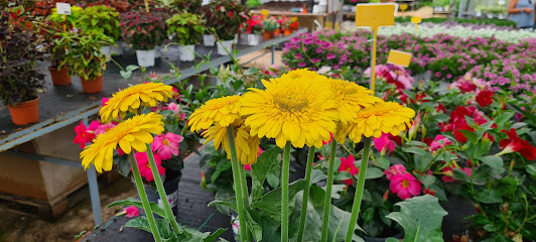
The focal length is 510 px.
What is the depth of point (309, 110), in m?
0.546
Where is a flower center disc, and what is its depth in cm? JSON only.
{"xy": [290, 102], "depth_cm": 54.8}
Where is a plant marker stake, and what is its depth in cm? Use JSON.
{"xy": [374, 23], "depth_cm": 126.1}
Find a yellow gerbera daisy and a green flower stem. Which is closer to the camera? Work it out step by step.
Yellow gerbera daisy: pixel (291, 112), depth ≈ 54.6 cm
Green flower stem: pixel (162, 191), depth ≈ 66.6 cm
Depths: 54.6 < 66.6
Closer to the camera: yellow gerbera daisy
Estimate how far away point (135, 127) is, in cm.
57.8
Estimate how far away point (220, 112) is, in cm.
57.6
